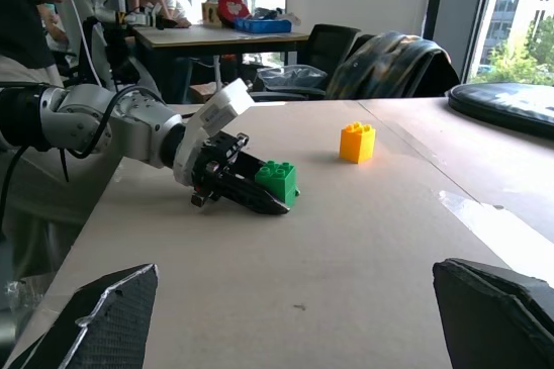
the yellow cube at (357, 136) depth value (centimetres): 47
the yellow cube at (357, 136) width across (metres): 0.04
